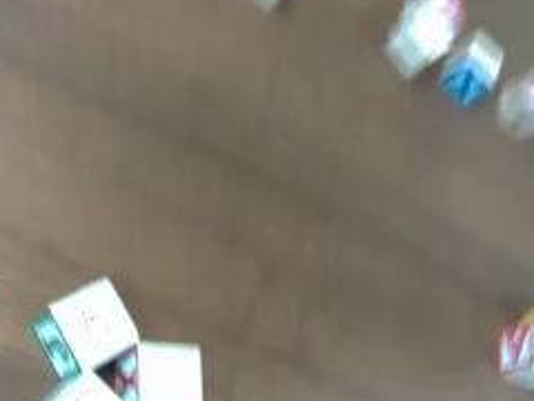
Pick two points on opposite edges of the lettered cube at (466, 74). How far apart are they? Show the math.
Real size ~ 4.9 cm
Edges: (449, 92), (498, 43)
Size in pixels = sqrt((498 - 449)**2 + (92 - 43)**2) = 69 px
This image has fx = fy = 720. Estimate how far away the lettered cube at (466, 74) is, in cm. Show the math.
Depth = focal length * real size / size in pixels = 720 * 4.9 / 69 = 51.1 cm
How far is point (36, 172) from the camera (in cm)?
34.7
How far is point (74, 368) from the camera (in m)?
0.30
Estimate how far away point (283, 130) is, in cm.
43.7
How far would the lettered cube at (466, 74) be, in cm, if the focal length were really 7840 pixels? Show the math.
Depth = focal length * real size / size in pixels = 7840 * 4.9 / 69 = 556.8 cm
